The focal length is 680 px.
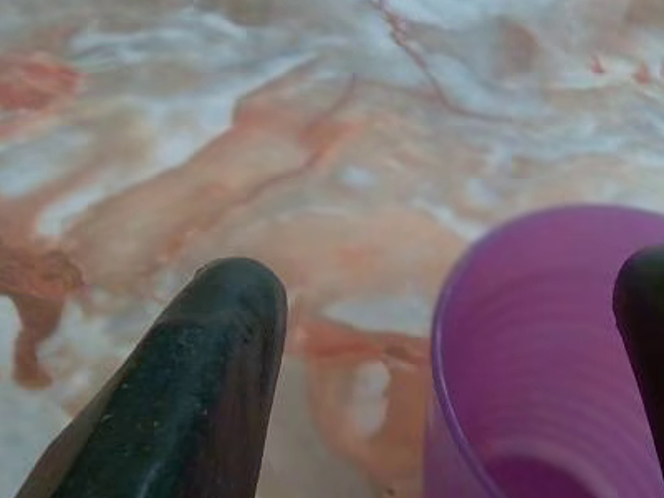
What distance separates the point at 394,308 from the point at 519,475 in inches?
2.54

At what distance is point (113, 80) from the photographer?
29.7 cm

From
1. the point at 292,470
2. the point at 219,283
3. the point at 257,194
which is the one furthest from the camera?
the point at 257,194

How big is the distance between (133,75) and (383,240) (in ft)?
0.468

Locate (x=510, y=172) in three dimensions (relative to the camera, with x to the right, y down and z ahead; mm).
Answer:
(72, -31, 262)

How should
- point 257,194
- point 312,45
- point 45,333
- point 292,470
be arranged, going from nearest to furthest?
point 292,470, point 45,333, point 257,194, point 312,45

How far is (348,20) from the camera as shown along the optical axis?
34.3cm

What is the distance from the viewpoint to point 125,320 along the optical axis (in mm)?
208

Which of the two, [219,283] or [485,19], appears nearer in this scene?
[219,283]

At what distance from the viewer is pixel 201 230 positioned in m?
0.235

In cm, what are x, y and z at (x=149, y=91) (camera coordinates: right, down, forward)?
(-7.6, -6.6, 29.2)

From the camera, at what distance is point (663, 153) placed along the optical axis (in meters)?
0.276

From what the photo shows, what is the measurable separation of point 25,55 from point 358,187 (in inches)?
6.48

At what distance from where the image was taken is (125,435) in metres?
0.063

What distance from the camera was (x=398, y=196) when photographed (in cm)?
25.0

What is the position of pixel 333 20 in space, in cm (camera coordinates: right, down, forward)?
(0.2, -11.7, 34.3)

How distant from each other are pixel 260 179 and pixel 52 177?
0.074 metres

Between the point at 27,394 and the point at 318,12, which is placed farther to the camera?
the point at 318,12

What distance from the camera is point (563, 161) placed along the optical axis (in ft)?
0.882

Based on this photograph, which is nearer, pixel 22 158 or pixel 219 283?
pixel 219 283

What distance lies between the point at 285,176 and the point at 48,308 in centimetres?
9.3

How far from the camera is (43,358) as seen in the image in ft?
0.651

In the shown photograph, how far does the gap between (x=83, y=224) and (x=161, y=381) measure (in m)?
0.181
